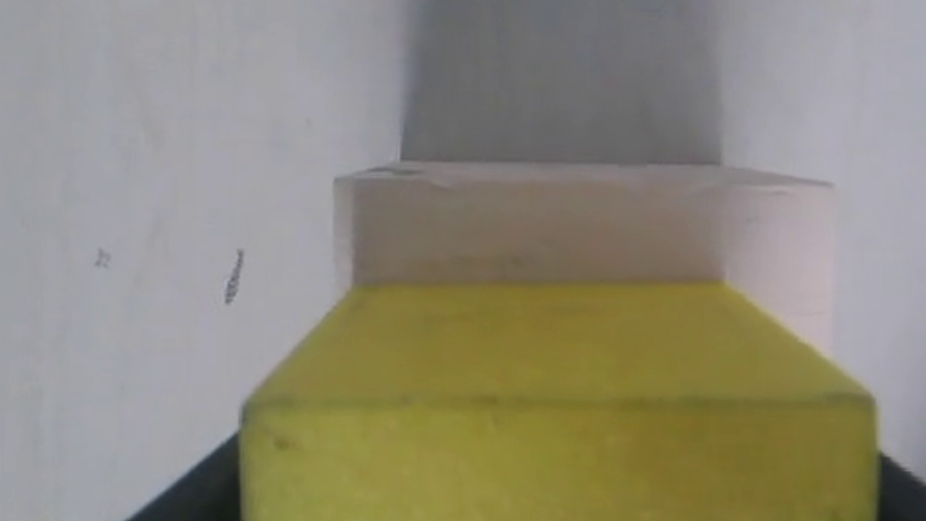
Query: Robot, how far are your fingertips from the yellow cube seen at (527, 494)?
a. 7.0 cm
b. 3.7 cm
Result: b
